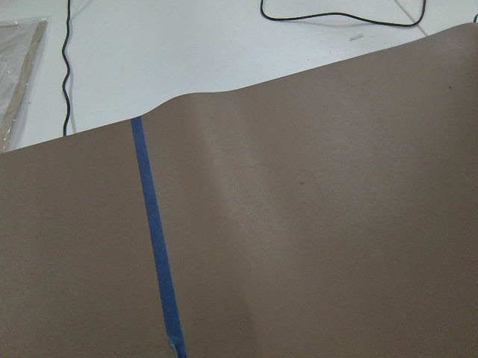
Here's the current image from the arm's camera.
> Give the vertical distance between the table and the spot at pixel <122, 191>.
approx. 0.103 metres
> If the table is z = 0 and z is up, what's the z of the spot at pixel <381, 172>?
approx. 0.105 metres
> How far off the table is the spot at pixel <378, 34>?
approx. 0.000 metres
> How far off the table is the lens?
approx. 0.351 metres
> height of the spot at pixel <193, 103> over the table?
approx. 0.104 metres
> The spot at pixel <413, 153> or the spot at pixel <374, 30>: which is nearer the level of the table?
the spot at pixel <374, 30>
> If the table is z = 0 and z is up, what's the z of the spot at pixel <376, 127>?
approx. 0.104 metres
